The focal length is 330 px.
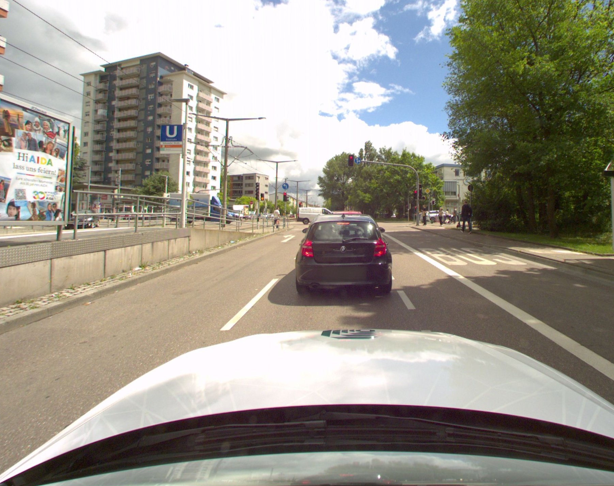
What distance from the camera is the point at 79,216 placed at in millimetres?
6694

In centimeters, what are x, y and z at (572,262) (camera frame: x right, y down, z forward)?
(651, 49, 748)

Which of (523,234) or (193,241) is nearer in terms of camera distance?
(193,241)

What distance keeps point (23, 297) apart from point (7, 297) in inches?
11.5

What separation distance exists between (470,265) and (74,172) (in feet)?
29.4

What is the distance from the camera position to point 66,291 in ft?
20.4

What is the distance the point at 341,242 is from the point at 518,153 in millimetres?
11415

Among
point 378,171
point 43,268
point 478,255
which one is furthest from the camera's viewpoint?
point 378,171

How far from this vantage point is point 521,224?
18.5 metres

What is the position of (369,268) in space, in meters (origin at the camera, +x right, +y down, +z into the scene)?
(1.04, 0.39, 5.32)

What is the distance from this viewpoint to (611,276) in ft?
20.4

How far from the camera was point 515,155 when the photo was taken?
12.6 m

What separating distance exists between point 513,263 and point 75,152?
10276mm

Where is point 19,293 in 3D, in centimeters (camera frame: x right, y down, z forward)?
(-426, 70, 561)

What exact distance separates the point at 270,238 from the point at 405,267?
34.4ft

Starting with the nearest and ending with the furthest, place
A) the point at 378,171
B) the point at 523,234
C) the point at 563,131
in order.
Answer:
1. the point at 563,131
2. the point at 523,234
3. the point at 378,171

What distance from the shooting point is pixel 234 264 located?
9.51 meters

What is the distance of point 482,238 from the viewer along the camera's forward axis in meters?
14.6

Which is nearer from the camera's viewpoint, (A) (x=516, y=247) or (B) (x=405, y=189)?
(A) (x=516, y=247)

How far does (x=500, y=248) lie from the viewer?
436 inches

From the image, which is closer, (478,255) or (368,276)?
(368,276)

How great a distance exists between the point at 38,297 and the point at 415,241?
13.1 metres

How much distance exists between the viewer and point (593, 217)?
49.6 feet
